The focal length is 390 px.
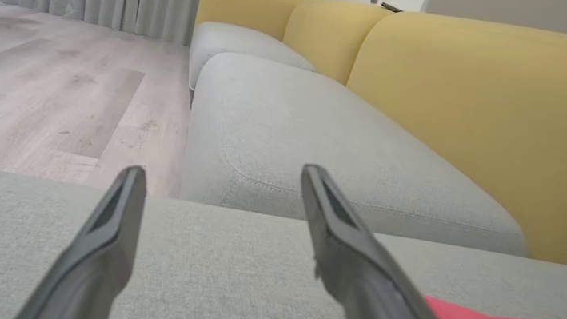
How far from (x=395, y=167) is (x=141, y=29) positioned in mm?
3132

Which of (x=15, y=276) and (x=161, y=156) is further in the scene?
(x=161, y=156)

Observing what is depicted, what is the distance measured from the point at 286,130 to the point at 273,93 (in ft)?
0.81

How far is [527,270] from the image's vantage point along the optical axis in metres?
0.48

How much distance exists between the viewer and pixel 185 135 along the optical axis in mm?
1492

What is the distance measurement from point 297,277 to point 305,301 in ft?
0.09

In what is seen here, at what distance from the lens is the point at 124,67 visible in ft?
6.99

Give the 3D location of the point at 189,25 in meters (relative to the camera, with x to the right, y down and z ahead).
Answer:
(-0.832, -1.186, 3.334)

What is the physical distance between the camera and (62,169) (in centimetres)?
100.1

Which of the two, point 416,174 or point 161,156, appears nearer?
point 416,174

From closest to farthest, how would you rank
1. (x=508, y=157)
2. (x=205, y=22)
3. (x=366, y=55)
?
(x=508, y=157), (x=366, y=55), (x=205, y=22)

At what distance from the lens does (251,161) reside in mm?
601

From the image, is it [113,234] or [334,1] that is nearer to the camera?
[113,234]

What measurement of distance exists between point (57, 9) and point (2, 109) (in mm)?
2332

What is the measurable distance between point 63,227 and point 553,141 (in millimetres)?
837

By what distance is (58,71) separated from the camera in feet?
5.67

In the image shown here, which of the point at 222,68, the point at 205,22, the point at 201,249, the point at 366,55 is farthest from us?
the point at 205,22

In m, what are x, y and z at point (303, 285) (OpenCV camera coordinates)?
(0.014, 0.095, 0.304)

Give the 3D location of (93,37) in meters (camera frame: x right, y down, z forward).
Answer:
(-1.368, -0.892, 2.626)

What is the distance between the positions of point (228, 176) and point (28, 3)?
3.41 m

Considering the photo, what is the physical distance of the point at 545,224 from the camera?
2.511 ft

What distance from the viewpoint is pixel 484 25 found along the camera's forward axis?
1.10 m

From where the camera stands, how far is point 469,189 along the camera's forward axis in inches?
30.04
